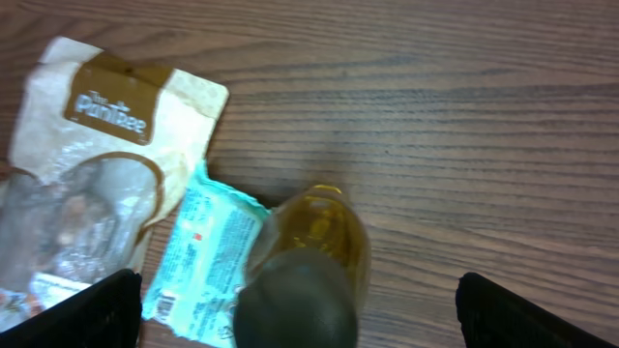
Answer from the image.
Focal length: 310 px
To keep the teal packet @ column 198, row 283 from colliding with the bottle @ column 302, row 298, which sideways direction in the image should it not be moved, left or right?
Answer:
Right.
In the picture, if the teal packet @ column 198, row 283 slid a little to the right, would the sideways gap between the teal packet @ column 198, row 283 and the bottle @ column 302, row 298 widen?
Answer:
No.
